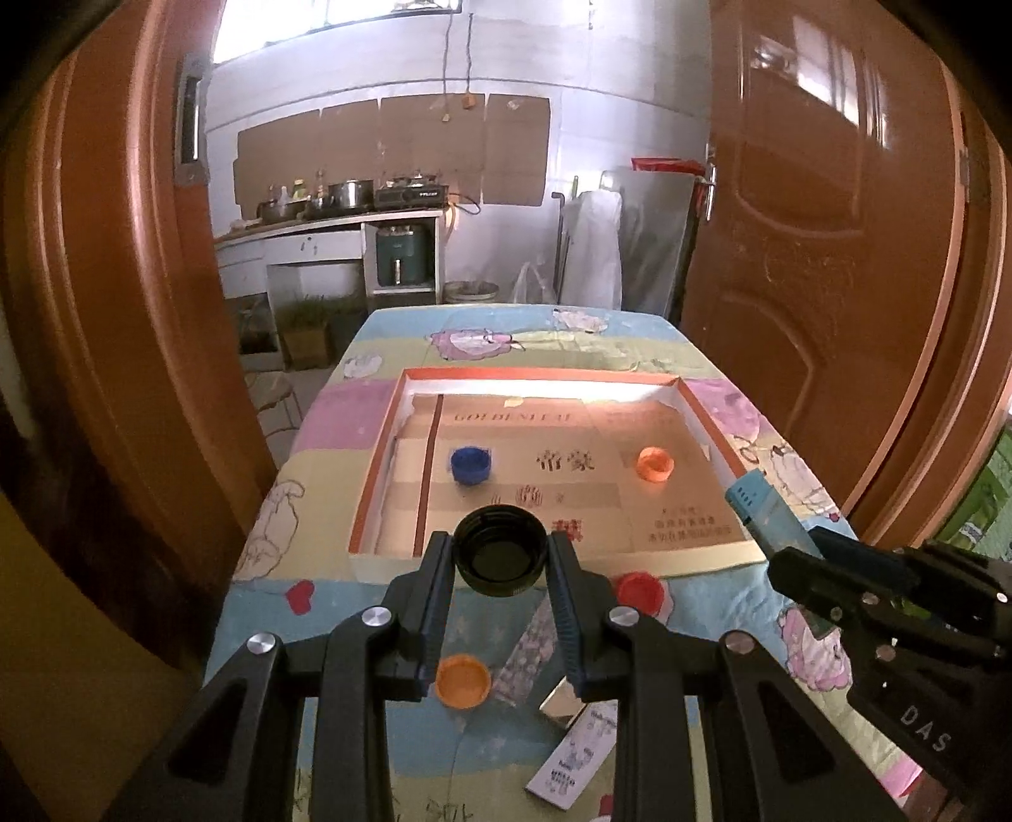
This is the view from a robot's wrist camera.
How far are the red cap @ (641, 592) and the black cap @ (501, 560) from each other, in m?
0.141 meters
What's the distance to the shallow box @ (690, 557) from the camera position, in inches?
8.7 inches
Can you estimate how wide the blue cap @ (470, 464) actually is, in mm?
32 millimeters
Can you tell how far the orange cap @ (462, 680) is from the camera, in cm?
17.4 centimeters
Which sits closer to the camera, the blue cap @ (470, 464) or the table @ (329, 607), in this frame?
The table
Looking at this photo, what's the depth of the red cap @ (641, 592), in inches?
8.6 inches
